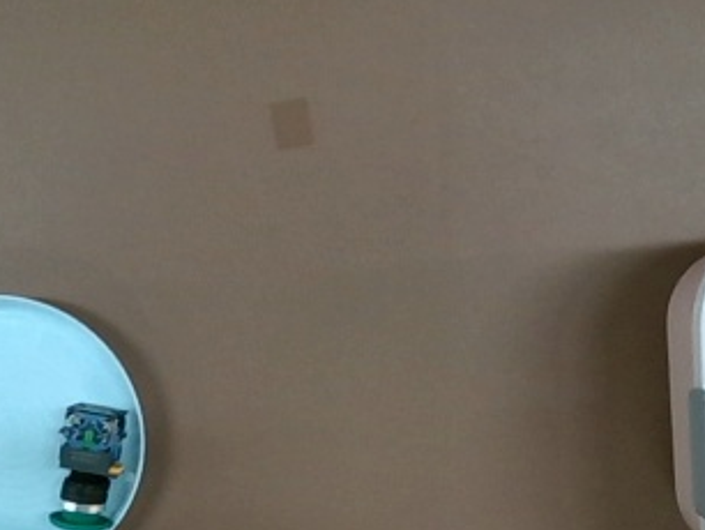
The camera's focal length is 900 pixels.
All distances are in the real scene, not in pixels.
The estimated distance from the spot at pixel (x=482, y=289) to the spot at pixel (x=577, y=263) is 6.2 cm.
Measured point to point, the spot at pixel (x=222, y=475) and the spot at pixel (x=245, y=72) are 26.0 cm apart.
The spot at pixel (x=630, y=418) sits 57.1 cm from the camera.
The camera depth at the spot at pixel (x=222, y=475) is 58.0 cm.
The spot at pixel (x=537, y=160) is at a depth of 57.3 cm.
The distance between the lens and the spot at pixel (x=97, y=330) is 58.2 cm.
